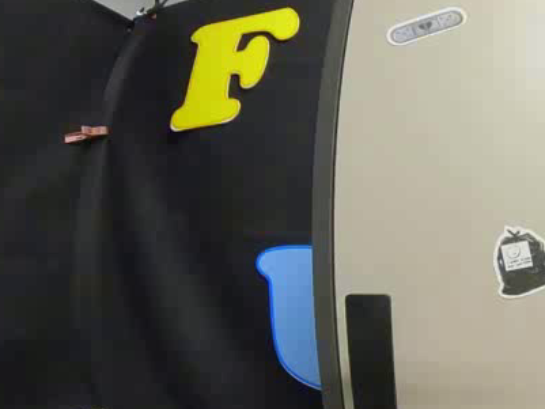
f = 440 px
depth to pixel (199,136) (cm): 94
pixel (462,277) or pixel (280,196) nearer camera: pixel (462,277)
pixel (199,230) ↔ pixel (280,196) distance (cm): 19
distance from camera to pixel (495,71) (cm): 28
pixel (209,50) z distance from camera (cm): 97
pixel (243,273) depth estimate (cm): 86
